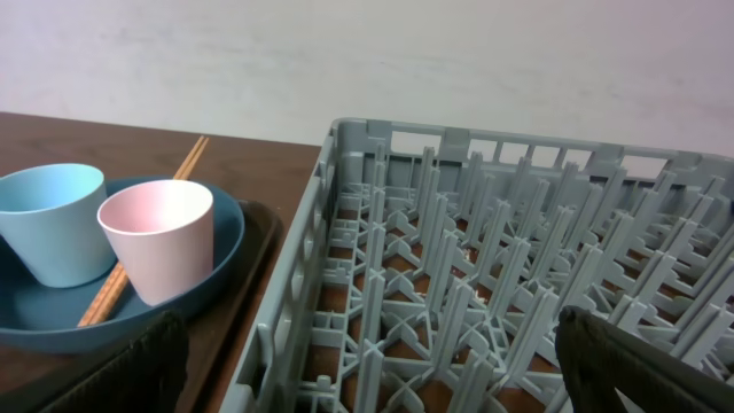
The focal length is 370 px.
Q1. What does the pink cup measure across in meters? Tell me briefly.
A1. I'd put it at 0.073 meters.

Q2. How far back from the lens is the plate in meters? Tell me briefly.
A2. Depth: 0.277 meters.

